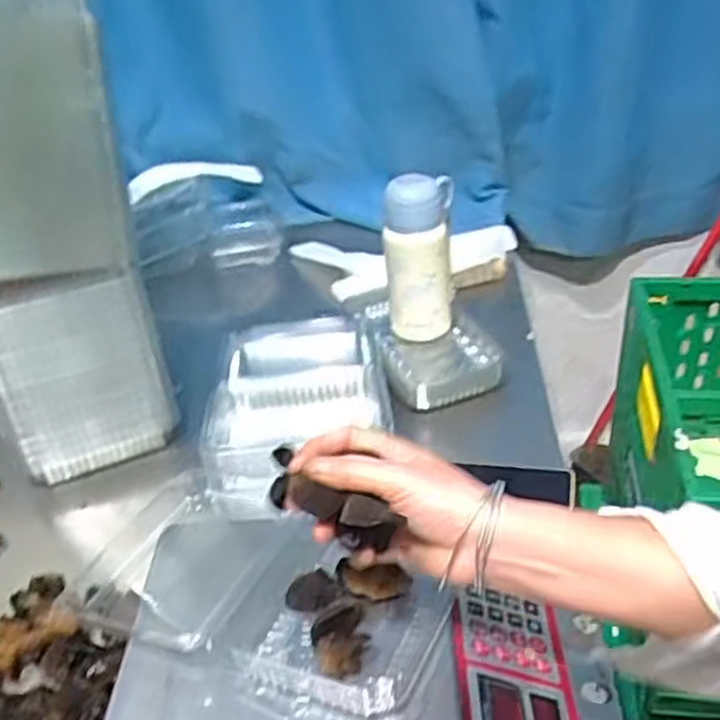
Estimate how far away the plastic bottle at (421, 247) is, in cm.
94.7
